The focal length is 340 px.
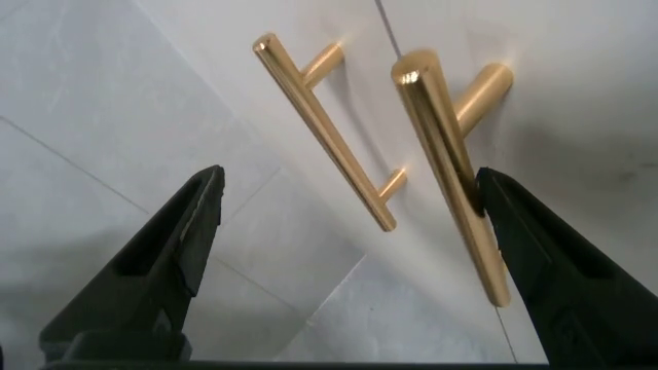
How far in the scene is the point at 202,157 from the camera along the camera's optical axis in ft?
1.779

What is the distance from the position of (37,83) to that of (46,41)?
0.161ft

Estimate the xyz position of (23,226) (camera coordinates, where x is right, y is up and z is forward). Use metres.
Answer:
(-0.425, -0.062, 0.464)

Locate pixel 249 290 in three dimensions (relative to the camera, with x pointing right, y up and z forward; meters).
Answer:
(-0.170, -0.235, 0.728)

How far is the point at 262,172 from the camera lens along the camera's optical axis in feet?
2.056

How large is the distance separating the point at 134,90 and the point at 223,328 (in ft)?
1.733

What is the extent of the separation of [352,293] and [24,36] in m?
0.762

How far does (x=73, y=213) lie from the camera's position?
0.489m

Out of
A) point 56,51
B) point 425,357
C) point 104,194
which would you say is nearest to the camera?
point 56,51

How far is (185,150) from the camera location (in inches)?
20.74

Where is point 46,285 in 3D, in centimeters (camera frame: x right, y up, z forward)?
(-43.0, -15.8, 50.9)

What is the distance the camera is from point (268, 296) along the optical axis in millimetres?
765

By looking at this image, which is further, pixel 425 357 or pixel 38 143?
pixel 425 357

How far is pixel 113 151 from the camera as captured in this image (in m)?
0.474

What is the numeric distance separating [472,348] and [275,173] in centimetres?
51.6

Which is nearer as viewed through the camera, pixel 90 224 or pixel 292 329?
pixel 90 224

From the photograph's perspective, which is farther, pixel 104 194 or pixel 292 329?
pixel 292 329

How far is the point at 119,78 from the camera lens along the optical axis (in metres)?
0.420

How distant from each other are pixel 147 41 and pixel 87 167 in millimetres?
196

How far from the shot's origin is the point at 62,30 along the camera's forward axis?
36.0 centimetres

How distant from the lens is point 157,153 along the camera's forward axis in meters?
0.509

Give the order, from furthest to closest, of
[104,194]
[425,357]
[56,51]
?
[425,357]
[104,194]
[56,51]

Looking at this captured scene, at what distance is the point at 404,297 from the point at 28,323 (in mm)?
693
